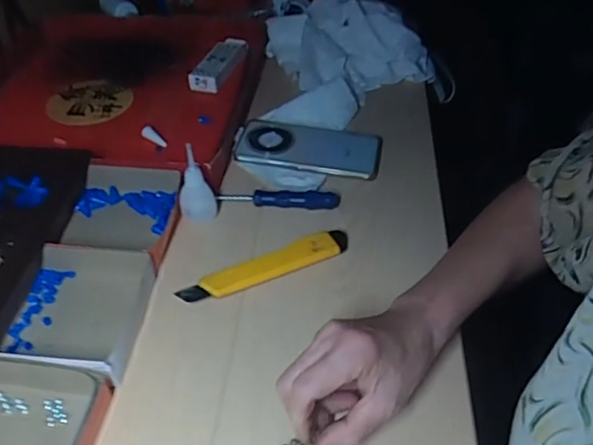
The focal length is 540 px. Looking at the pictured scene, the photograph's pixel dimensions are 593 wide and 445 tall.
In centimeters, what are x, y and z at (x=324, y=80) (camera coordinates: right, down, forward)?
(3.7, -18.8, 71.7)

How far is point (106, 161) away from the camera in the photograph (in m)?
0.559

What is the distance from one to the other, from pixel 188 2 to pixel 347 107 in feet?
1.723

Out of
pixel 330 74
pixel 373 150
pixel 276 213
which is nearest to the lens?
pixel 276 213

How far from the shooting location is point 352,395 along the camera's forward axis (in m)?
0.404

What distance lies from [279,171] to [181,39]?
14.00 inches

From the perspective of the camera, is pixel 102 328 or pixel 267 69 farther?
pixel 267 69

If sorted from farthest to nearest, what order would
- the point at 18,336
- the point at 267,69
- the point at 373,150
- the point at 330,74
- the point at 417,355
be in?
the point at 267,69 → the point at 330,74 → the point at 373,150 → the point at 18,336 → the point at 417,355

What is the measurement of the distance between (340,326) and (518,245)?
187mm

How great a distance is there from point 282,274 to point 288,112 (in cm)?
26.0

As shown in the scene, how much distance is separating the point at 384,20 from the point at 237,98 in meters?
0.238

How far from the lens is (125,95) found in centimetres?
71.4

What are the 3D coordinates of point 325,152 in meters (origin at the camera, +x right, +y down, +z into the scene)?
(0.034, -0.082, 0.632)

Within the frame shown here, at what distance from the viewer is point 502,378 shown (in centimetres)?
73.4

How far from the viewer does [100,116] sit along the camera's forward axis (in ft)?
2.262

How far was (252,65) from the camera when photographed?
31.29 inches

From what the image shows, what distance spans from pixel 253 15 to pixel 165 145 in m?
0.319

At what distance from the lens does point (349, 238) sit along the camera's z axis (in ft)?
1.818

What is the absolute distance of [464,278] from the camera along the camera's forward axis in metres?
0.446

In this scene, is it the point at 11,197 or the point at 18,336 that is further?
the point at 11,197

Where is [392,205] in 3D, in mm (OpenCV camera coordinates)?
(108, -20, 609)

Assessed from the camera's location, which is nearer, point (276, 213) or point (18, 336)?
point (18, 336)

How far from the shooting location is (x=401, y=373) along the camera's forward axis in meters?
0.380
